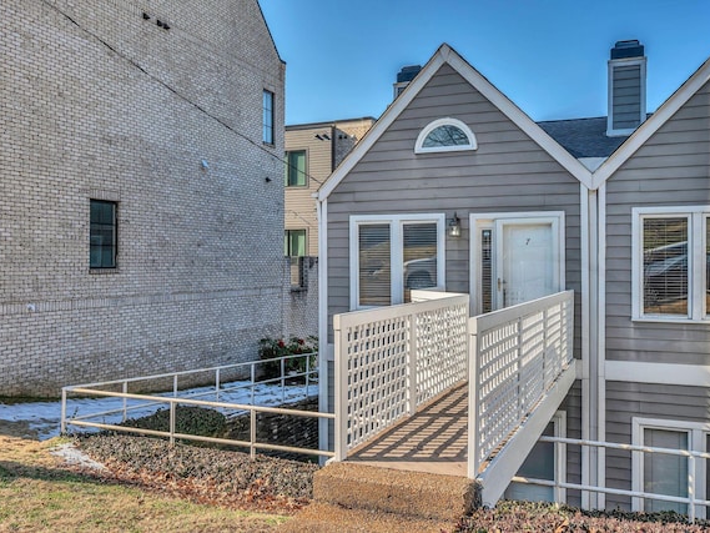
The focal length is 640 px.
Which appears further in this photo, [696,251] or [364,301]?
[364,301]

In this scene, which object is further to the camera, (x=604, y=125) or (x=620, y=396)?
(x=604, y=125)

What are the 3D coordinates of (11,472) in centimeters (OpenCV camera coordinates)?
(-349, 209, 651)

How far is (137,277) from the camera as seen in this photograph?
14.0m

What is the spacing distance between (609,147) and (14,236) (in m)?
10.5

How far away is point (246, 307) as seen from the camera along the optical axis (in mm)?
17468

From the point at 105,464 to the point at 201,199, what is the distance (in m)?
9.65

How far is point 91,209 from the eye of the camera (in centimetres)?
1300

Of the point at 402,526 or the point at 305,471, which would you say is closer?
the point at 402,526

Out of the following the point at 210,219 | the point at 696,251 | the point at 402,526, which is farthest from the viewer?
the point at 210,219

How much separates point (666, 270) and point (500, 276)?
2.32m

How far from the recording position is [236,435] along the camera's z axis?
40.5 ft

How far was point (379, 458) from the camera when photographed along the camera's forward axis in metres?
5.30

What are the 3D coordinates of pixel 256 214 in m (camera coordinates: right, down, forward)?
(-2.77, -1.47, 17.95)

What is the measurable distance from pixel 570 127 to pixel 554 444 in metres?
6.73

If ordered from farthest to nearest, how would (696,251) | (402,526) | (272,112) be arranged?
(272,112) → (696,251) → (402,526)

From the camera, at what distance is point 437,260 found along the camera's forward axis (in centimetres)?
1025

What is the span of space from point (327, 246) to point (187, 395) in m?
5.50

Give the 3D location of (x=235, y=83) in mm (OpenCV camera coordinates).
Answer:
(-3233, -4953, 17266)

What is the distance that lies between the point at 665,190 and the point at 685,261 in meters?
1.02

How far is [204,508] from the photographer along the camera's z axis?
18.5 feet

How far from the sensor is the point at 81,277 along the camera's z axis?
1260 cm

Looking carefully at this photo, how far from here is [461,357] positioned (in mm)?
8634
